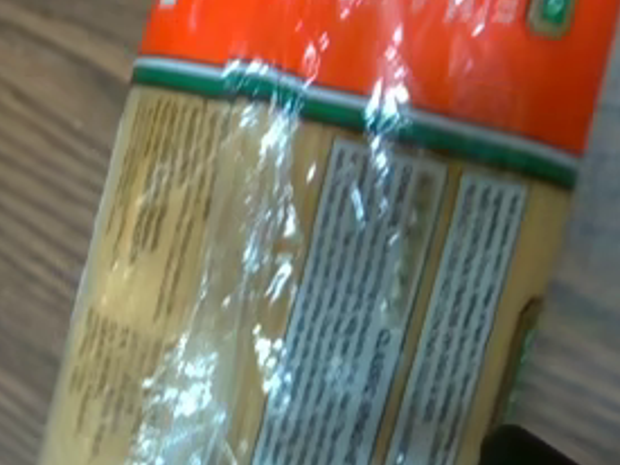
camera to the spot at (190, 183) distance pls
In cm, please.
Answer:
12.8 cm or so.
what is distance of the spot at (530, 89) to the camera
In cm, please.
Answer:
Maybe 11.7 cm.
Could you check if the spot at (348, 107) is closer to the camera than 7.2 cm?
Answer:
Nope.
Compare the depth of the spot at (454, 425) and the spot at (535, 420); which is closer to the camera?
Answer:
Going with the spot at (454, 425).
